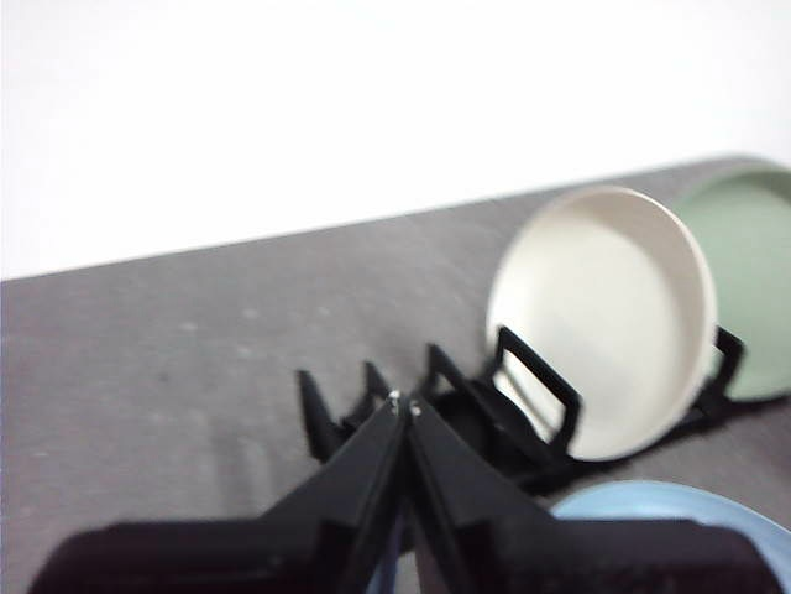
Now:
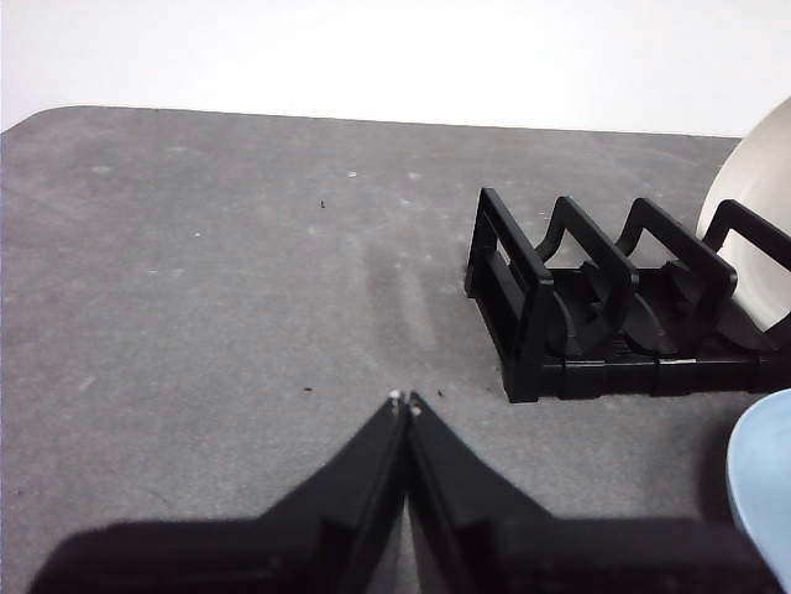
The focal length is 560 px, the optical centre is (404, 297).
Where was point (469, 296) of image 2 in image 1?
[311, 456]
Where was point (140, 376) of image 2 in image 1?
out of view
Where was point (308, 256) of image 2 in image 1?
[154, 452]
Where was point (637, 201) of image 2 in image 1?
[430, 346]
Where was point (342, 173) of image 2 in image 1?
[180, 329]
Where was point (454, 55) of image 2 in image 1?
[269, 174]
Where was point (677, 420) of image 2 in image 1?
hidden
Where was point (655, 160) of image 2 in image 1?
[467, 237]
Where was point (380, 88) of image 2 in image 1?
[205, 216]
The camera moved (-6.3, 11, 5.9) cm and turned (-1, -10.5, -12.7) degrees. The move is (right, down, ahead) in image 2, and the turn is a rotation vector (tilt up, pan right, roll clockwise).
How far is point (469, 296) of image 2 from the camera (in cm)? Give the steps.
Match in image 1: (311, 456)
Lens distortion: small
With the camera's turn undone = (311, 456) rotated by (1, 10.5, 12.7) degrees = (383, 430)
Disparity in y = 430 - 296 = 134 px
Pixels from centre = 430 - 297 = 133 px
Depth = (focal length · move down - pixels from centre · move ahead) / disparity = (560 · 11 - 133 · 5.9) / 134 = (6160 - 784.7) / 134 = 5375.3 / 134 = 40.1 cm
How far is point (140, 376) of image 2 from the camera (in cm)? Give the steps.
Match in image 1: out of view, so can't triangulate
Depth ≈ 30.0 cm
